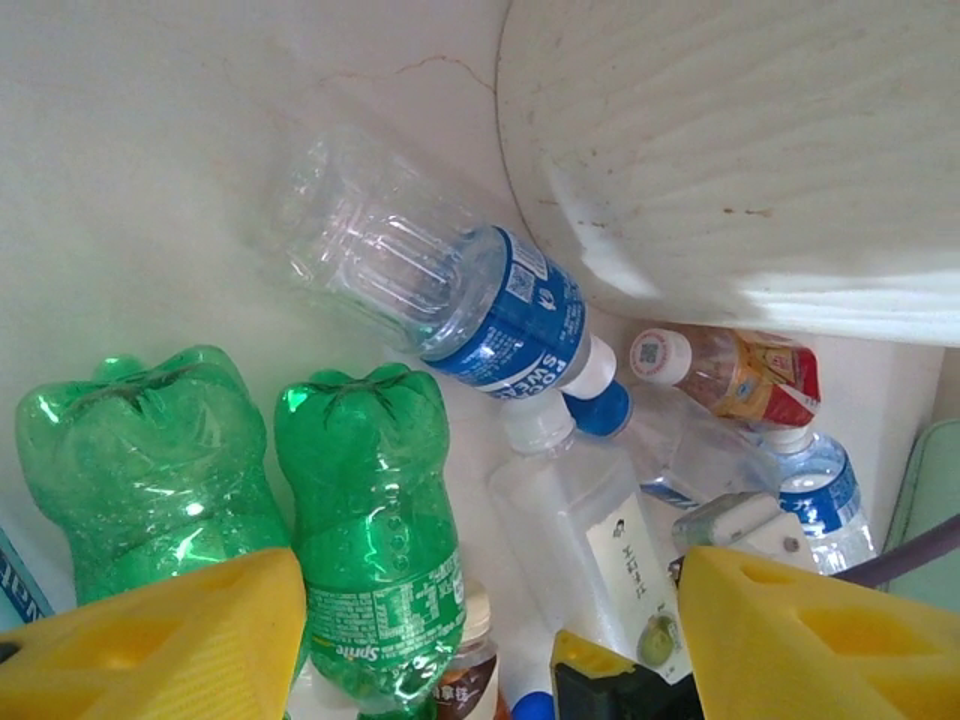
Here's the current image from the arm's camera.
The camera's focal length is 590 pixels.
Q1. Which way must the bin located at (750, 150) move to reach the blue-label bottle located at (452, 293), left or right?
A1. Left

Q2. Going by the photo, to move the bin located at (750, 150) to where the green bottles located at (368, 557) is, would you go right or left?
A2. Left

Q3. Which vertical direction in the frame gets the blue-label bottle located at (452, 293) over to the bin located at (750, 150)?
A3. Up

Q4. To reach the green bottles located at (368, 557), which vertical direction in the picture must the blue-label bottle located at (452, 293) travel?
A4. Down

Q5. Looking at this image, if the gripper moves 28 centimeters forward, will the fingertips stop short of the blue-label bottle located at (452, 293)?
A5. Nope

